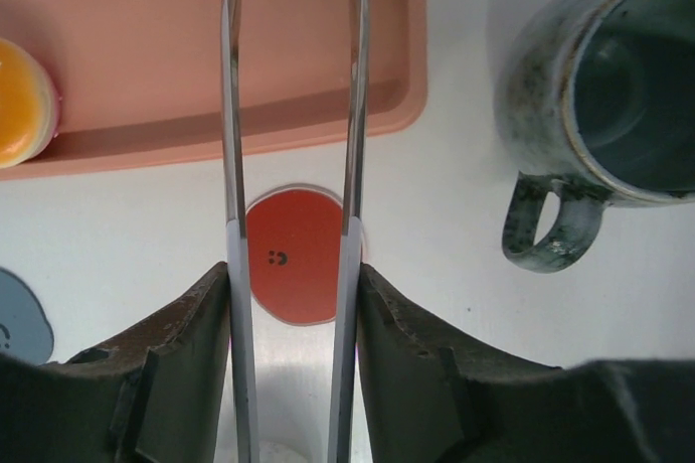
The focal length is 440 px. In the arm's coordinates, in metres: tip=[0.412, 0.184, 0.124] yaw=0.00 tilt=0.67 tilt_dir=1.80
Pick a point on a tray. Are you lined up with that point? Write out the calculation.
Tray: pixel (119, 35)
Going straight down, the gripper lands at: (329, 205)
Error right in the picture ≈ -0.118 m
Error up in the picture ≈ 0.095 m
Picture right, in the arm's axes = (cos(yaw), sin(yaw)) = (cos(0.00), sin(0.00)) = (1.000, 0.000)
Picture up, in the arm's axes = (-sin(yaw), cos(yaw)) = (0.000, 1.000)
Move = error right × picture right + error up × picture up = -0.118 × (1.000, 0.000) + 0.095 × (0.000, 1.000) = (-0.118, 0.095) m
Goal = tip + move = (0.412, 0.184) + (-0.118, 0.095) = (0.294, 0.279) m
Distance to move = √((-0.118)² + 0.095²) = 0.151 m
Lined up (within 0.02 m)? 0.151 ≥ 0.02, so no
